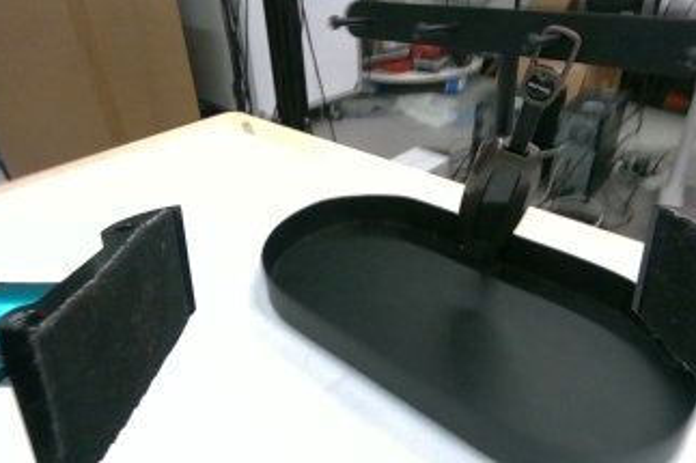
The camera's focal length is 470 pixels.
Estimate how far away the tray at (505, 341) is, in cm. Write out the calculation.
Actual size ≈ 28.6 cm
Edge pixels: (264, 254), (688, 417)
Size in the image = √((688 − 264)² + (417 − 254)²) = 454 px
Depth = focal length × actual size / size in the image = 470 × 28.6 / 454 = 29.6 cm
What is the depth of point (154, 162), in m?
0.588
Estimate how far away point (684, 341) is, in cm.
8.1
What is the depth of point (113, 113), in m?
1.898
